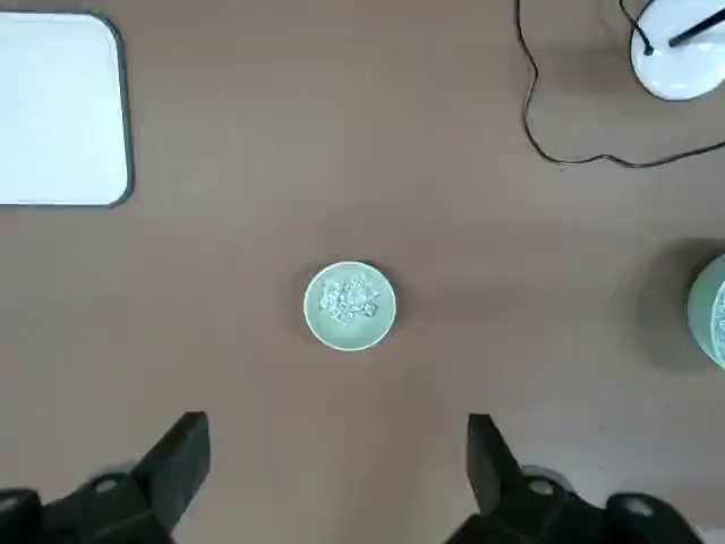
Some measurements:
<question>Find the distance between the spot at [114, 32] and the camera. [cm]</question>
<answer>I'd estimate 55.9 centimeters.</answer>
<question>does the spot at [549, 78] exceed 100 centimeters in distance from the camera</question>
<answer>No</answer>
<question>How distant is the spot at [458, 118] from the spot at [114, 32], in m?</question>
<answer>Around 0.458 meters, point to point.</answer>
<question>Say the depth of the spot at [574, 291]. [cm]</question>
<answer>62.8 centimeters, roughly.</answer>
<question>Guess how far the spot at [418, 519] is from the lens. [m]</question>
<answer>About 0.691 meters from the camera.</answer>
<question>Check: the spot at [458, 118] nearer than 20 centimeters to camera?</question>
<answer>No</answer>
